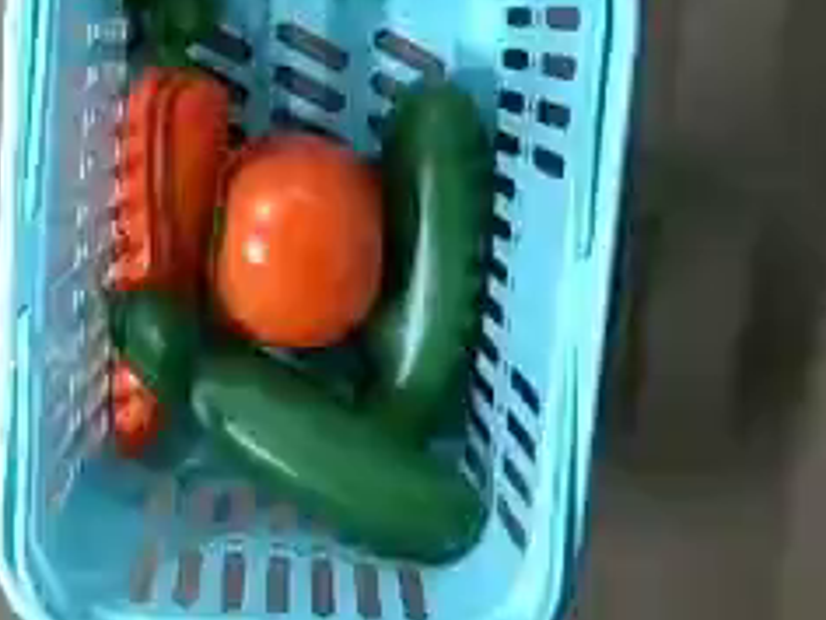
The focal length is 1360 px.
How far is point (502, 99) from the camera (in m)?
0.55
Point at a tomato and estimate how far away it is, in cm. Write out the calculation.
Pixel: (302, 246)
Edges: (297, 134), (297, 348)
Span in pixels = 348 − 134 = 214 px
True span ≈ 8.2 cm
Distance from the camera = focal length × true span / span in pixels = 1360 × 8.2 / 214 = 52.1 cm
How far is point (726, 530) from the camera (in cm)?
60.7
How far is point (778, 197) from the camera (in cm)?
58.2
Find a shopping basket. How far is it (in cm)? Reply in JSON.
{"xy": [568, 274], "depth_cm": 44.2}
